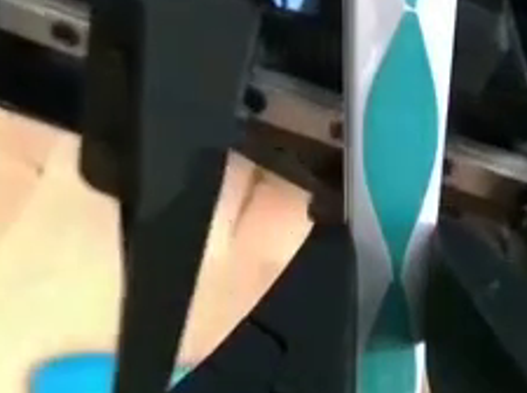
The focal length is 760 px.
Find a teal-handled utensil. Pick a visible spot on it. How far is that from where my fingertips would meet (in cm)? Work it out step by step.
Where the fingertips would meet: at (397, 251), depth ~ 10.9 cm
Teal-handled utensil: at (394, 120), depth ~ 10.3 cm
Forward = object depth - fingertip depth = 10.3 - 10.9 = -0.6 cm
Right of the fingertips ~ -0.1 cm
Down from the fingertips ~ -1.9 cm
Straight-line distance = sqrt(forward**2 + right**2 + down**2) = sqrt((-0.6)**2 + (-0.1)**2 + (-1.9)**2) = 2.0 cm
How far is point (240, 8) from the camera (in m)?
0.133
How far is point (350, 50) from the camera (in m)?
0.103
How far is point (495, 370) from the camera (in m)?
0.072
